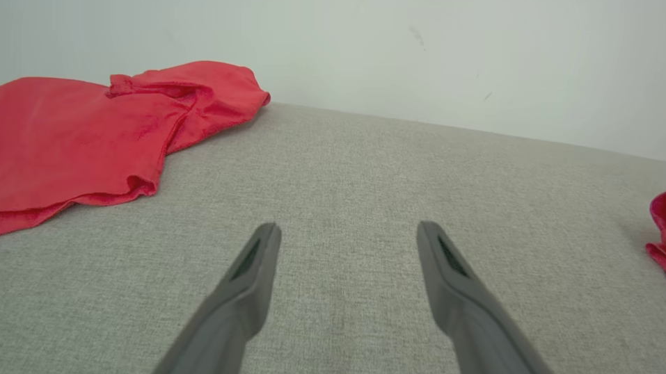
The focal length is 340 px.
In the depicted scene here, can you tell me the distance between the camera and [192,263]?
0.204 metres

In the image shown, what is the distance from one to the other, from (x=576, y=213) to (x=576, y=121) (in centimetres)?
49.4

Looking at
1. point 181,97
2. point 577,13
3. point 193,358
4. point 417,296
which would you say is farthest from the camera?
point 577,13

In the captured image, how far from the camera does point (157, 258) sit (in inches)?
8.06

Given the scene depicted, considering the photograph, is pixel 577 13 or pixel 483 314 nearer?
pixel 483 314

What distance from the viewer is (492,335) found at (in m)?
0.065

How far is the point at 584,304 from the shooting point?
21.2 centimetres

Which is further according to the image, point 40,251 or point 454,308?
point 40,251

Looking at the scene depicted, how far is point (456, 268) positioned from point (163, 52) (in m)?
0.681

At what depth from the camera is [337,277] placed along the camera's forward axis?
207mm

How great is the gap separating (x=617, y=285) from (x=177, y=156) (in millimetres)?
347

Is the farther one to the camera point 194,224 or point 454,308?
point 194,224

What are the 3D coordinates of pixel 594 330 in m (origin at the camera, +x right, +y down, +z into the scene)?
(0.156, 0.086, 0.198)

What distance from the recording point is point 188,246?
0.704 ft

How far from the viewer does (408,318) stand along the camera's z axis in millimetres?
190

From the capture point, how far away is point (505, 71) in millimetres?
615

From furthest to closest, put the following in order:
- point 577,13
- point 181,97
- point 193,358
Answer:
point 577,13 > point 181,97 > point 193,358

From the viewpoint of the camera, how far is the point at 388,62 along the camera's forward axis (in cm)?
61.0

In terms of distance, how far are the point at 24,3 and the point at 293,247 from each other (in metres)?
0.719

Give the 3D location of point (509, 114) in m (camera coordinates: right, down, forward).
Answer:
(0.346, -0.142, 0.661)

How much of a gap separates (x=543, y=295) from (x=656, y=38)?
66.7 centimetres

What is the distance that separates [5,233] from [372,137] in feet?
1.007

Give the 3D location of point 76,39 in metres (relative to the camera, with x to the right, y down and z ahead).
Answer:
(-0.462, -0.266, 0.606)
